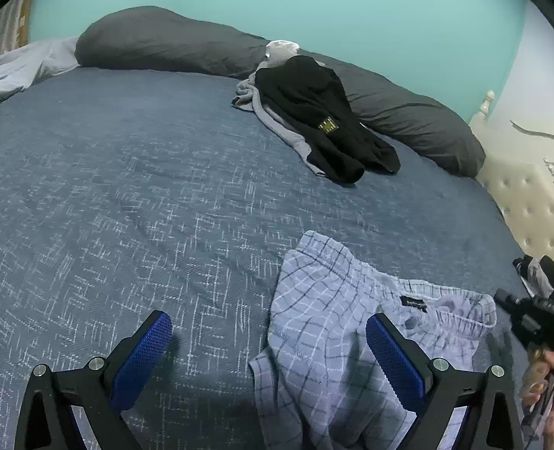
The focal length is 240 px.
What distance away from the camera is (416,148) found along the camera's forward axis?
80.1 centimetres

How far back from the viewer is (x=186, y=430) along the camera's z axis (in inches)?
3.49

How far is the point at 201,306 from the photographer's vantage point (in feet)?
0.479

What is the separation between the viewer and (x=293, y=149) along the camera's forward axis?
382mm

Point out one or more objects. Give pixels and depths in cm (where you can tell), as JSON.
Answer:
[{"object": "checked shorts", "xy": [329, 327]}, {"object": "bed", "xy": [132, 180], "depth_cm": 20.6}]

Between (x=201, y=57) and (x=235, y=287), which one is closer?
(x=235, y=287)

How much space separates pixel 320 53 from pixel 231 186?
0.936m

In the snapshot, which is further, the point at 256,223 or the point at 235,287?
the point at 256,223

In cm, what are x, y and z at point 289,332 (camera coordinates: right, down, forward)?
(0.7, 6.3, 12.9)

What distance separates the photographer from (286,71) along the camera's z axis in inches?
19.73

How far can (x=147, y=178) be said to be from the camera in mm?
216

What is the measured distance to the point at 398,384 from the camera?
0.215 ft

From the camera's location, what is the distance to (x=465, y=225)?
49.1 cm

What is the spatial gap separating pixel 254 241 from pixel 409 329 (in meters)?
0.160

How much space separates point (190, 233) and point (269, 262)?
0.070 m

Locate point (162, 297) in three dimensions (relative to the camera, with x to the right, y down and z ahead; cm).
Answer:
(-7.6, 4.7, 13.9)

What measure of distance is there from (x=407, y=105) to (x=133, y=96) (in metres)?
0.901

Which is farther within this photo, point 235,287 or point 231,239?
point 231,239
